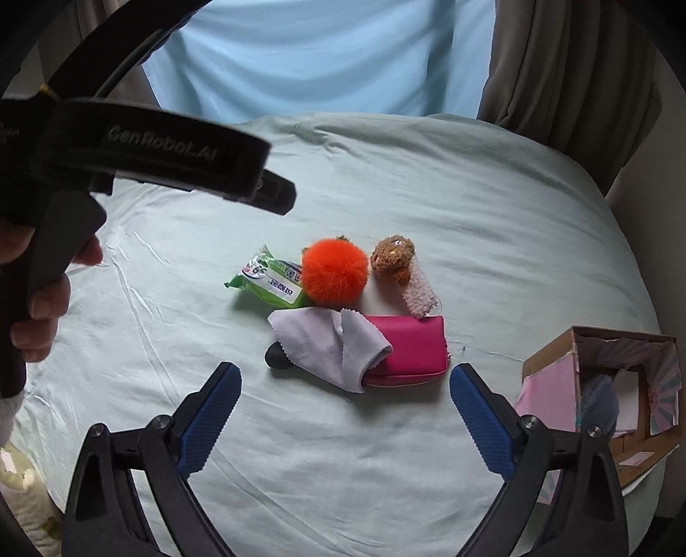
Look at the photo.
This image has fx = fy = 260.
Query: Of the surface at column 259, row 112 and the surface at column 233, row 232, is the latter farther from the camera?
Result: no
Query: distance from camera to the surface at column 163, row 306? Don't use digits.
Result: thirty-two centimetres
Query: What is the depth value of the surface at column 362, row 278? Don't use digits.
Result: twenty-eight centimetres
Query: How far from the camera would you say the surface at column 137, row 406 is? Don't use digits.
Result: twenty-four centimetres
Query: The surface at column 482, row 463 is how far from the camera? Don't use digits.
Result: twenty-one centimetres
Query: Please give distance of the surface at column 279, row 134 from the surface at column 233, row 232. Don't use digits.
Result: thirty-three centimetres
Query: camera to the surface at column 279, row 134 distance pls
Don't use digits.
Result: fifty-four centimetres
